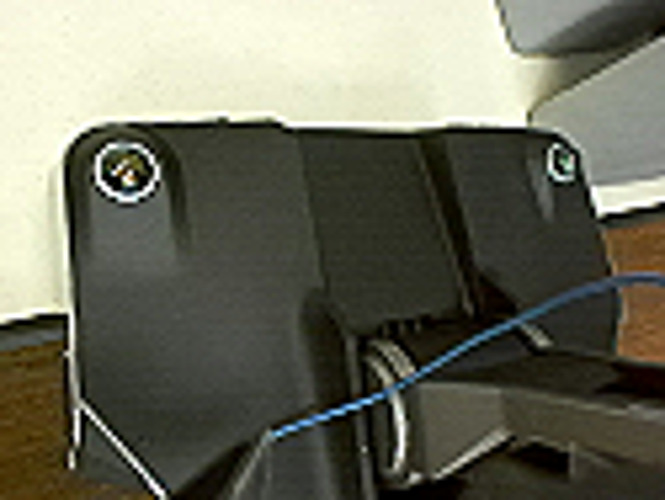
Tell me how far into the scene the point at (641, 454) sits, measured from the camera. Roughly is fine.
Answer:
22cm
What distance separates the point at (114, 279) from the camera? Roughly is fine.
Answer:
42cm
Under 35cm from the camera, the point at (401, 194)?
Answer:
no
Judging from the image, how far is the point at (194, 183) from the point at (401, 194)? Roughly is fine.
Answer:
25cm
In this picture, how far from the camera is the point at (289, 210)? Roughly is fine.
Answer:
48cm
